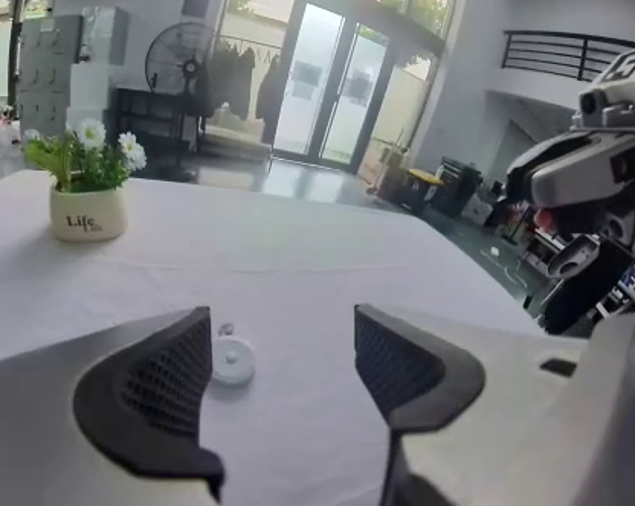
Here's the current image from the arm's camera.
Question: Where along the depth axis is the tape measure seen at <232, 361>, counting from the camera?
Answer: Somewhere near 0.8 ft.

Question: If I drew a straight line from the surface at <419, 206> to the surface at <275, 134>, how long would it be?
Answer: They're about 8.2 ft apart.

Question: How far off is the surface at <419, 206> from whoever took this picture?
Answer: 10.9 ft from the camera.

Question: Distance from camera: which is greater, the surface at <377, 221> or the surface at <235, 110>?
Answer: Probably the surface at <235, 110>.

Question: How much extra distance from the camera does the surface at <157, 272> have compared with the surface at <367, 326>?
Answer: Something like 0.6 ft.

